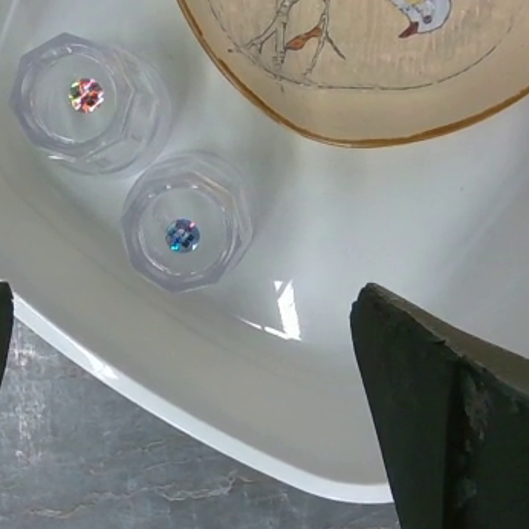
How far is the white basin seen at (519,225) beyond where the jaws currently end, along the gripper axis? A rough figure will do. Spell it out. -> Nine centimetres.
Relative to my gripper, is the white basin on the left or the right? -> Right.
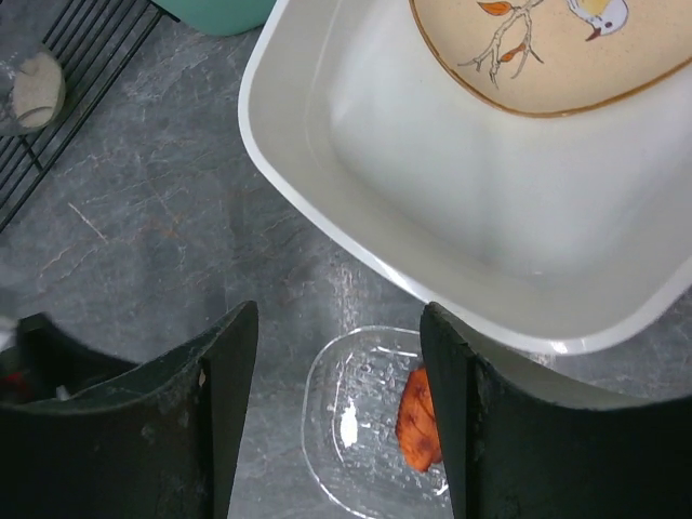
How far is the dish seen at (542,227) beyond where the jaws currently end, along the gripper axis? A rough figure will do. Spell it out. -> Twelve centimetres.
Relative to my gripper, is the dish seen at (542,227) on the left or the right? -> Right.
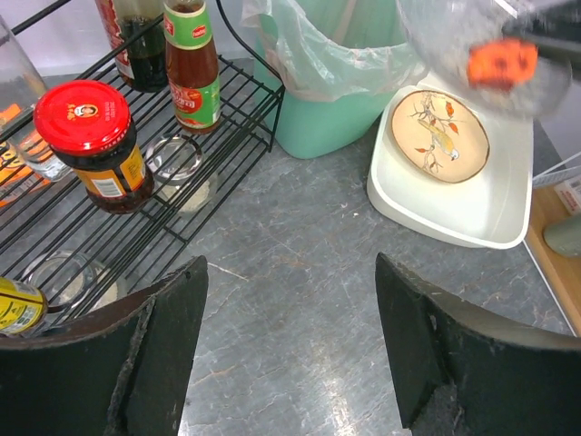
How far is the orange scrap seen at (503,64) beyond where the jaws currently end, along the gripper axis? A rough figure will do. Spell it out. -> Sixteen centimetres.
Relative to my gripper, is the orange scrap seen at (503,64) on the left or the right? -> Right.
